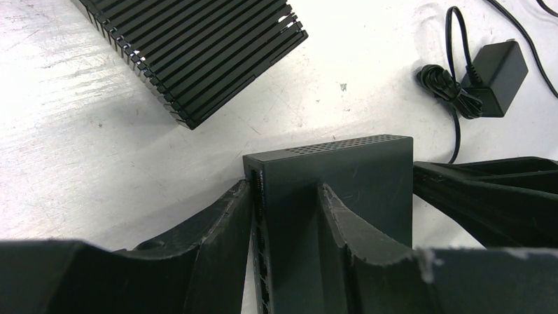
Do the jaws appear to the left of the ribbed black box located at (199, 34)?
No

Can you tell whether the ribbed black box located at (199, 34) is farther from the camera or closer to it than the small adapter located at (500, 62)?
Closer

Horizontally in the photo, is the path from the ribbed black box located at (199, 34) to the small adapter located at (500, 62) to the right or to the left?
Right

